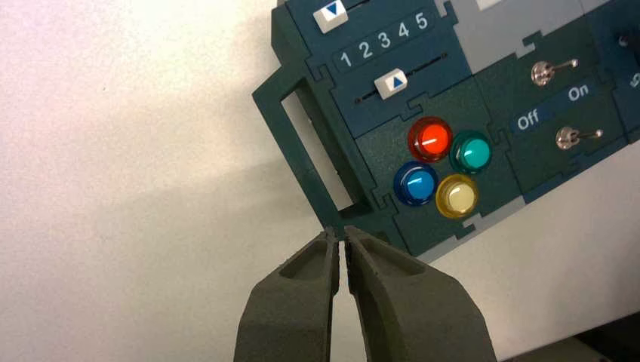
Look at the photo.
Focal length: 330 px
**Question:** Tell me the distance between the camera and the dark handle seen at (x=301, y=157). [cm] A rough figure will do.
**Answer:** The distance from the camera to the dark handle seen at (x=301, y=157) is 23 cm.

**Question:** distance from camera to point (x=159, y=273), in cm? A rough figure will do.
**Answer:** The scene depth at point (x=159, y=273) is 30 cm.

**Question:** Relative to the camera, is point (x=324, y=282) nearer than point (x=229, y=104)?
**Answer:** Yes

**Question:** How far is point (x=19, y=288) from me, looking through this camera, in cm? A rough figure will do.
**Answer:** From the viewpoint of this photo, point (x=19, y=288) is 29 cm away.

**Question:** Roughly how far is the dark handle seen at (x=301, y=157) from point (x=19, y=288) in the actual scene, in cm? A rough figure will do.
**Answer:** The straight-line distance between the dark handle seen at (x=301, y=157) and point (x=19, y=288) is 28 cm.

